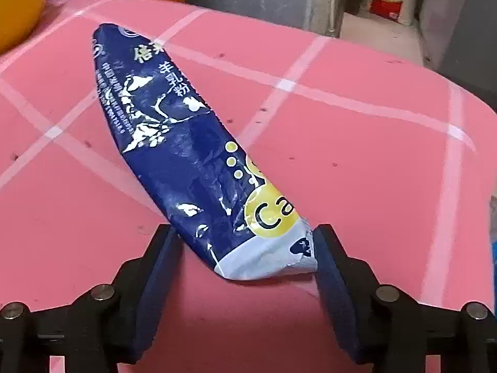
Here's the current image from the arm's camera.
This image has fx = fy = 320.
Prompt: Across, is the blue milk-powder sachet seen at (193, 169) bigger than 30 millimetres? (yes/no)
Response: yes

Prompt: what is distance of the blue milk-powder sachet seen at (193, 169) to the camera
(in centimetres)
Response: 12.4 centimetres

